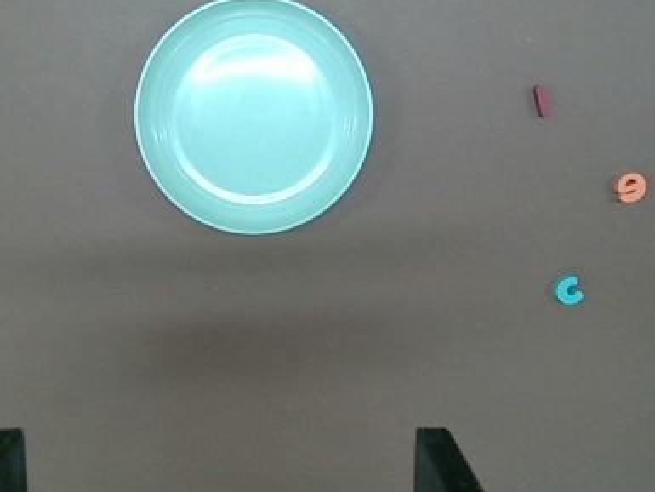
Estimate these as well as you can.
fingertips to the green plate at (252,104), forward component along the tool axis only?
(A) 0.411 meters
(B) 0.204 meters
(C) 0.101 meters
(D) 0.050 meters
A
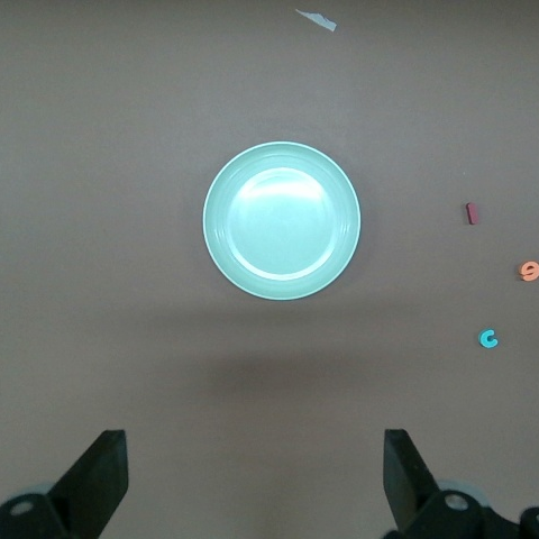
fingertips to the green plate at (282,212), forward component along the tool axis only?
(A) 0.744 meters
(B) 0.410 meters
B
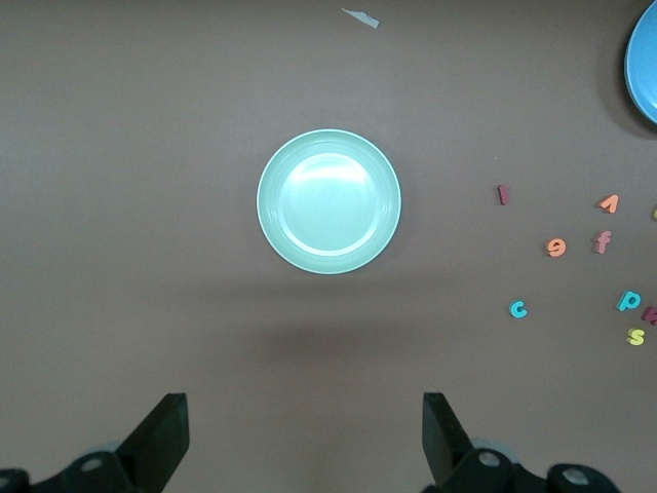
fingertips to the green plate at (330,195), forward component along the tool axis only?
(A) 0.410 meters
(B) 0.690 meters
A
